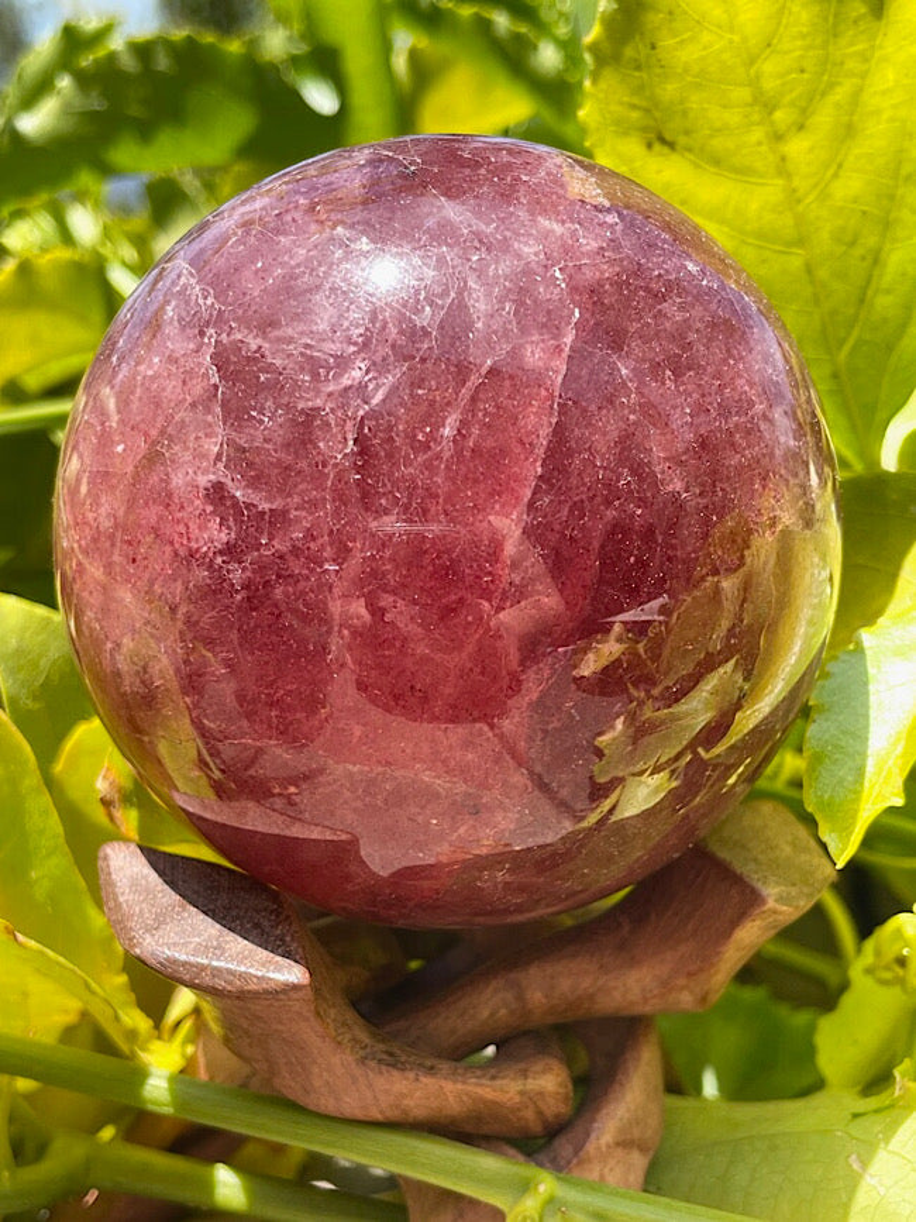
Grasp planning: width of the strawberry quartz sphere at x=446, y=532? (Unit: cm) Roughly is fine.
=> Close to 9 centimeters.
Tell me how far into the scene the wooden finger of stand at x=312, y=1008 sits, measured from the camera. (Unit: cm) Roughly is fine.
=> Close to 27 centimeters.
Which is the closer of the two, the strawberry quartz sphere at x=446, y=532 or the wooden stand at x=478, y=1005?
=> The strawberry quartz sphere is closer to the camera.
